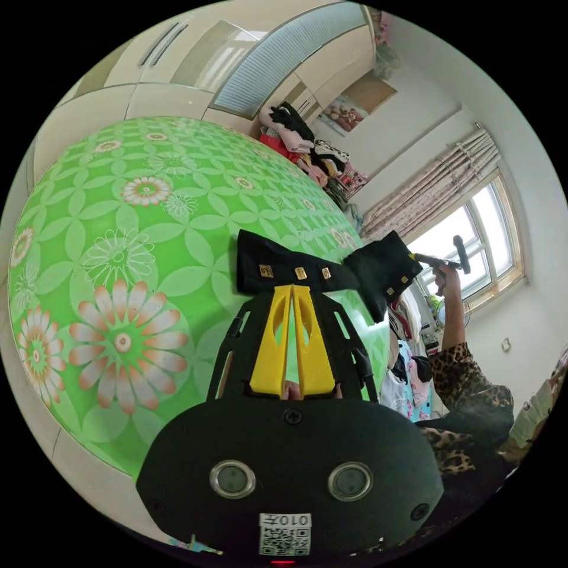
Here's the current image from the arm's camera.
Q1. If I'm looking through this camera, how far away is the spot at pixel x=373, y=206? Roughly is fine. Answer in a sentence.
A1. The spot at pixel x=373, y=206 is at a depth of 167 cm.

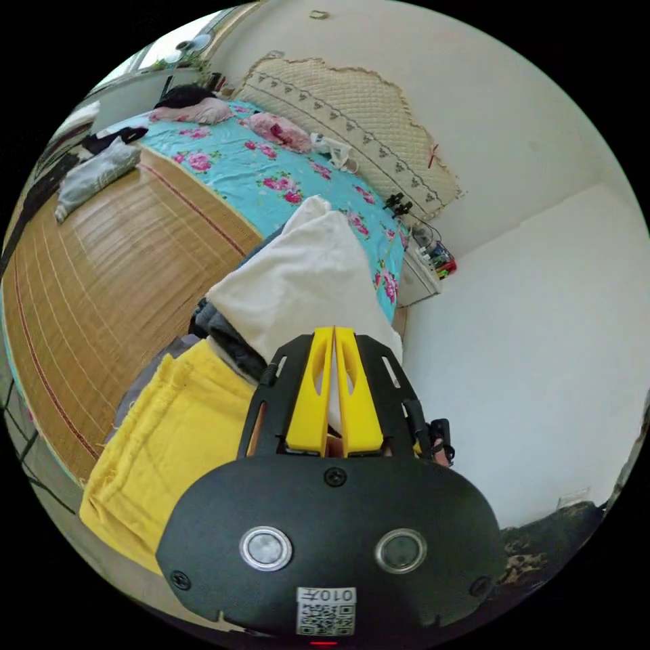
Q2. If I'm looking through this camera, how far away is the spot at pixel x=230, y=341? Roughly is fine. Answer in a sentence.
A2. The spot at pixel x=230, y=341 is at a depth of 18 cm.

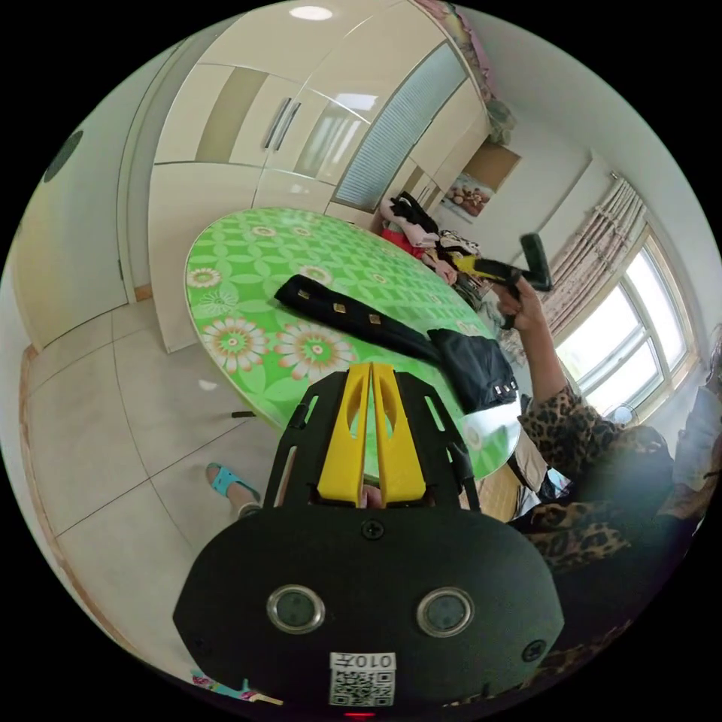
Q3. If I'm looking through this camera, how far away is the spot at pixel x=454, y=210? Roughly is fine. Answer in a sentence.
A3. The spot at pixel x=454, y=210 is at a depth of 177 cm.

